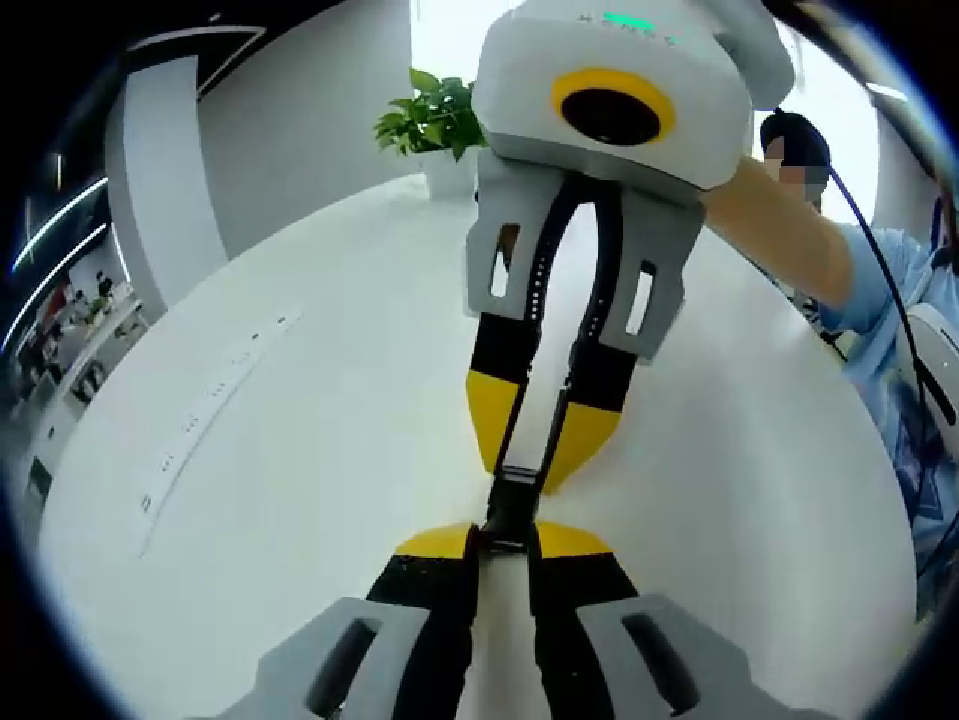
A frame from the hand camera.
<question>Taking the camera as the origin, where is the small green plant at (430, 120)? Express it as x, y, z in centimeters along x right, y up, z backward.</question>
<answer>(-13.9, 55.9, -51.6)</answer>
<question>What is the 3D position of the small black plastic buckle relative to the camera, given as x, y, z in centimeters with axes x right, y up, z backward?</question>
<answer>(0.9, -5.1, -13.1)</answer>
